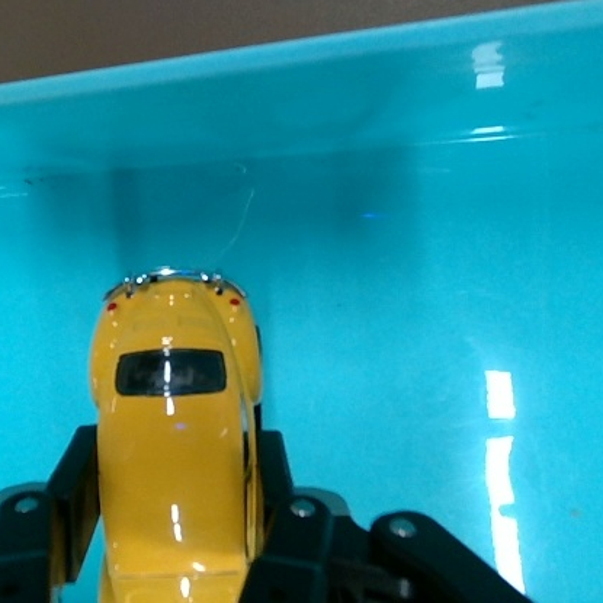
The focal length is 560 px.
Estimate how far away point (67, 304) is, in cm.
22.8
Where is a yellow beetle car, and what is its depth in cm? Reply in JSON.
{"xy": [176, 356], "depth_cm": 14.4}
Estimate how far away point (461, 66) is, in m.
0.102
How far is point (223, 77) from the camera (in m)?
0.102
